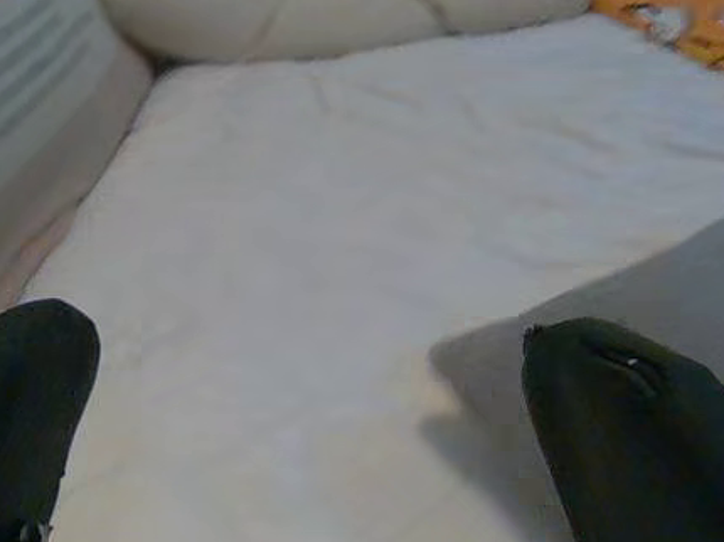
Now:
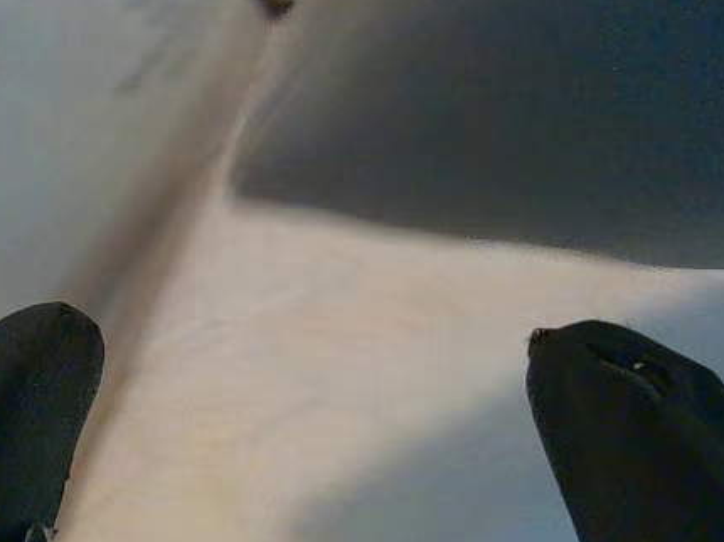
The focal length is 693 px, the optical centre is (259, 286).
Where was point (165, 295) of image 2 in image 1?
out of view
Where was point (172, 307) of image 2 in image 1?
out of view
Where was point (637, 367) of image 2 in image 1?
on the gripper
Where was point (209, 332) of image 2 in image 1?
hidden
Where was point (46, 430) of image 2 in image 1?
on the gripper
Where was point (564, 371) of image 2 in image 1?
on the gripper
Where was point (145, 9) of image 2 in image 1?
out of view
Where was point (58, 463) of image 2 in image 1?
on the gripper
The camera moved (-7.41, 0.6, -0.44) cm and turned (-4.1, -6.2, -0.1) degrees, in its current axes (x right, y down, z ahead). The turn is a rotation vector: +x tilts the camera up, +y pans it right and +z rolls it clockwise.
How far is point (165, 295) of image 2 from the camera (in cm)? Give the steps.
In image 1: out of view, so can't triangulate
Depth by eye ≈ 52.5 cm
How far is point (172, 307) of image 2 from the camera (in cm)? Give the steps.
In image 1: out of view, so can't triangulate
Depth by eye ≈ 51.3 cm
